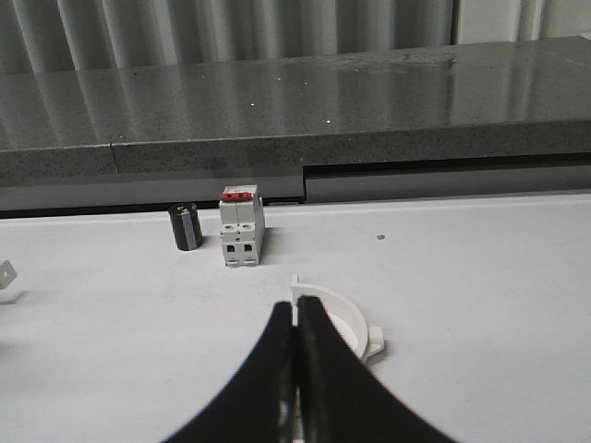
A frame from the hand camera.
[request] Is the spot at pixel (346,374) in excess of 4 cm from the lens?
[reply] Yes.
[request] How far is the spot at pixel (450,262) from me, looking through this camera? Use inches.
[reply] That's 17.6 in.
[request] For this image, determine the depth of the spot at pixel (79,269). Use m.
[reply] Somewhere near 0.487 m.
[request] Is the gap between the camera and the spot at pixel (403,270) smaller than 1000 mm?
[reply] Yes.
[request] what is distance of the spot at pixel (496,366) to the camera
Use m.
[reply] 0.327 m, roughly.
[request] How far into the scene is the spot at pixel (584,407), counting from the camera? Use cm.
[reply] It's about 29.1 cm away.
